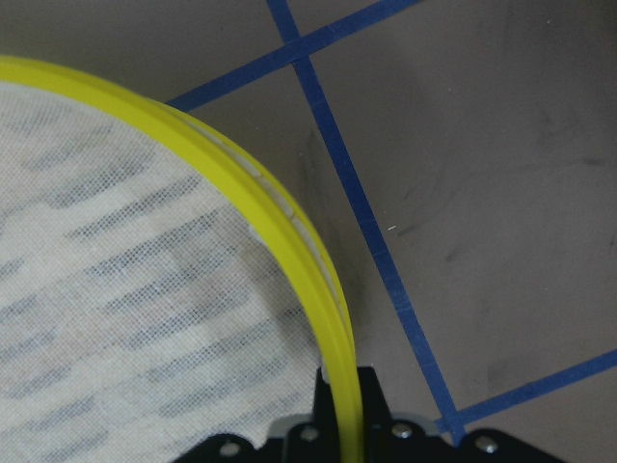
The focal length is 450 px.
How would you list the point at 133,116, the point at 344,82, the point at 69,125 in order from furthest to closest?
the point at 344,82 > the point at 69,125 > the point at 133,116

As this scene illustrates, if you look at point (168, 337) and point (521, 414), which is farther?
point (521, 414)

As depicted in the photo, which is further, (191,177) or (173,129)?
(191,177)

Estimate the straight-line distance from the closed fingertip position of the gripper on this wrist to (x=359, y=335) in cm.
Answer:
10.8

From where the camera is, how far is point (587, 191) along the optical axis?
0.252 meters

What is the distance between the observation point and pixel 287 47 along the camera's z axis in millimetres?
248

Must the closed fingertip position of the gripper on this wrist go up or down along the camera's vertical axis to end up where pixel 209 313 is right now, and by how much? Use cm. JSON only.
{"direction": "up", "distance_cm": 2.9}

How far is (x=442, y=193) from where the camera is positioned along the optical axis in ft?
0.836

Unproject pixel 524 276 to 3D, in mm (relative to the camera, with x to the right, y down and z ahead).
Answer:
(122, 28, 259)

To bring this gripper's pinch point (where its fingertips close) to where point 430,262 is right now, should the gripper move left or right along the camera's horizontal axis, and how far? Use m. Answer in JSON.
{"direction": "right", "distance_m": 0.057}

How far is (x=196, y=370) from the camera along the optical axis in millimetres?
165

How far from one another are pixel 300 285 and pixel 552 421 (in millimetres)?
236

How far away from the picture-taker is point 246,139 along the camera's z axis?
0.836ft

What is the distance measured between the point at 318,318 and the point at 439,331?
16.8 centimetres

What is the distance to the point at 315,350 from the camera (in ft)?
0.535

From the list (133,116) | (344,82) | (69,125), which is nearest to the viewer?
(133,116)

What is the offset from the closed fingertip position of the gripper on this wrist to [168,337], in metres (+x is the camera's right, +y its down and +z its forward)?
(-0.064, -0.020, 0.004)

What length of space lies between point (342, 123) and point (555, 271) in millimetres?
150

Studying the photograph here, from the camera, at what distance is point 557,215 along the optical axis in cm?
25.4

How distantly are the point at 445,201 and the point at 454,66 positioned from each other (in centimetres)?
7.5

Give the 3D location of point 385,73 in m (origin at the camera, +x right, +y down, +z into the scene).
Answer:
(0.039, -0.086, 0.248)

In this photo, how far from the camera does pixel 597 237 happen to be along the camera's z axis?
255mm

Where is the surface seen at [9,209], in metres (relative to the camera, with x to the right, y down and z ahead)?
(-0.108, -0.007, 0.157)

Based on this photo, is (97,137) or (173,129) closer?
(173,129)

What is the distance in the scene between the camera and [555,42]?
243 mm

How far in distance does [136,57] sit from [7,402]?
184 millimetres

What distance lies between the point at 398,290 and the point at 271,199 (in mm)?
164
